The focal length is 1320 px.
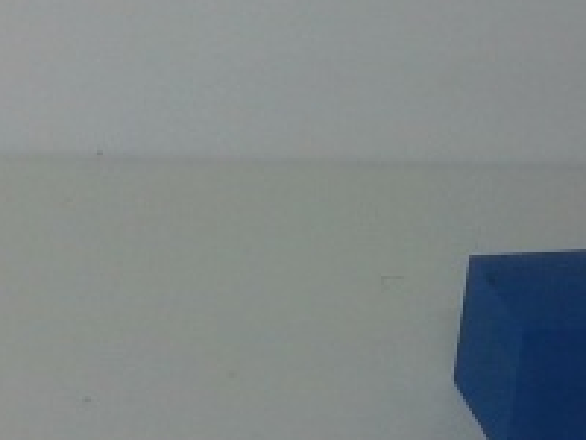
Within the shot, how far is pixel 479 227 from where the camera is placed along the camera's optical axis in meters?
0.618

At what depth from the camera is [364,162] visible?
680 millimetres

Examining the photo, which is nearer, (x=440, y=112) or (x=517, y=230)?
(x=517, y=230)

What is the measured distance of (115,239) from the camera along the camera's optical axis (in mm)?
590

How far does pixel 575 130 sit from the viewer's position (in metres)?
0.676

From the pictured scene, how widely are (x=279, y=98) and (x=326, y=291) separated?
0.142 metres

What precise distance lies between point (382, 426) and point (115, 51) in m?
0.265

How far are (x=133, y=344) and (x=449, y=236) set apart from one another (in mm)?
170

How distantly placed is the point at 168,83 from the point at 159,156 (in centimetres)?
4.0

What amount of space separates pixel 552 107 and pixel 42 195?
256 mm

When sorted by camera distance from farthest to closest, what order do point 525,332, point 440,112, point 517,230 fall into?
point 440,112 > point 517,230 > point 525,332

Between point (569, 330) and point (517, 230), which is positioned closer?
point (569, 330)

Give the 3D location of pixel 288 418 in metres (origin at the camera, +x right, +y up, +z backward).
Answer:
(-0.002, -0.070, -0.467)

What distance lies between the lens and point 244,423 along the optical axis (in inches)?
18.19

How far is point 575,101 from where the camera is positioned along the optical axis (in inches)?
26.36

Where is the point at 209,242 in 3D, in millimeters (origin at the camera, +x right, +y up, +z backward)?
(-37, -10, -591)

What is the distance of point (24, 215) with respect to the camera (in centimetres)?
60.9

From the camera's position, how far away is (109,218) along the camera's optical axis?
0.609 m

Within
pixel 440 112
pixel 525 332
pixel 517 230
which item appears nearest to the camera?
pixel 525 332

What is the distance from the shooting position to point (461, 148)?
678 mm

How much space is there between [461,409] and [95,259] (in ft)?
0.596

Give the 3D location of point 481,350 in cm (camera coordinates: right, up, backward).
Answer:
(6.5, -4.5, -45.6)
